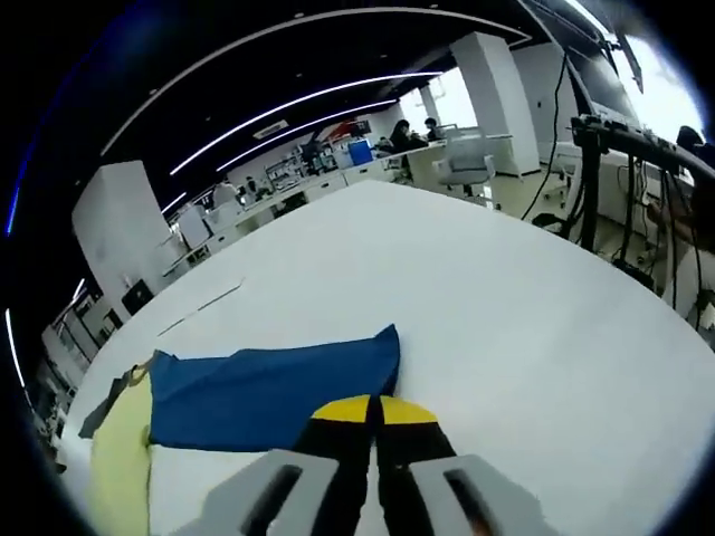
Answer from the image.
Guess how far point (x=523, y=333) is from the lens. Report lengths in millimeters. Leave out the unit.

132

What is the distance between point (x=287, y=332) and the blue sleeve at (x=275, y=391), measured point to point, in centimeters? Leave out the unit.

7.3

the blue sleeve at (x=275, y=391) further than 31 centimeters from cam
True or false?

false

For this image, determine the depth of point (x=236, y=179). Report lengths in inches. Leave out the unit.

196.8

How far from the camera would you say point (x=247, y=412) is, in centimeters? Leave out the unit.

14.8

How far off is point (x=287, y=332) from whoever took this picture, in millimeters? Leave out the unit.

223

